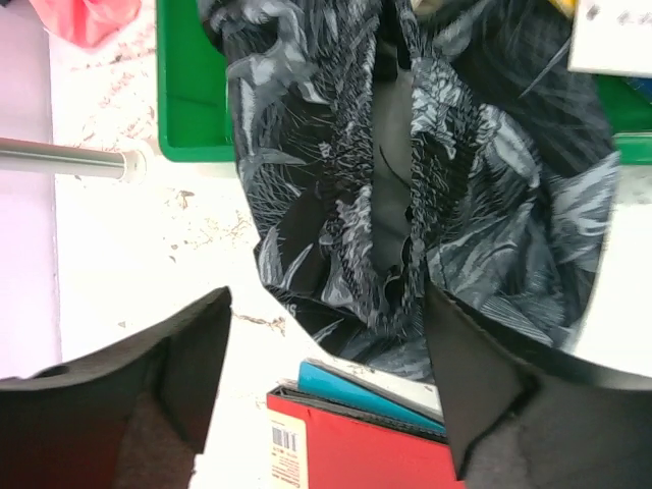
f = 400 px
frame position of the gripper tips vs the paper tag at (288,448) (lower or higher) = higher
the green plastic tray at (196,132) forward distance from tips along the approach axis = 0.20 meters
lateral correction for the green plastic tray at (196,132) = left
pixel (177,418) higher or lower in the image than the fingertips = lower
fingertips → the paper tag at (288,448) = 0.23 meters
